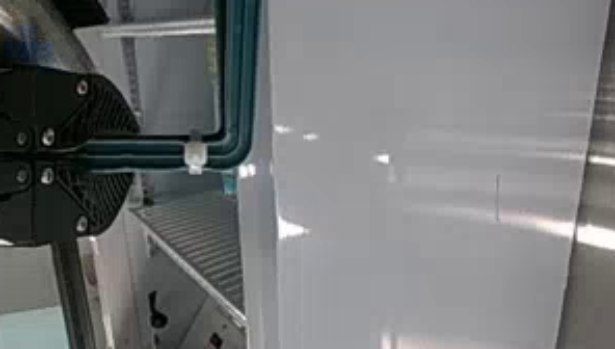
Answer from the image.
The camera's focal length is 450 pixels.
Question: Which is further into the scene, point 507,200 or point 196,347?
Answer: point 196,347

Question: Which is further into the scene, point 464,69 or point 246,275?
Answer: point 464,69

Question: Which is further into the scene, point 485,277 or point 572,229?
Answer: point 572,229

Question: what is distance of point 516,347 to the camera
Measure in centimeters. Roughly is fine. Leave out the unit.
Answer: 56

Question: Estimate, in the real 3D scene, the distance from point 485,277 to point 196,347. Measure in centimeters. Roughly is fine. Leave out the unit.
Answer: 55

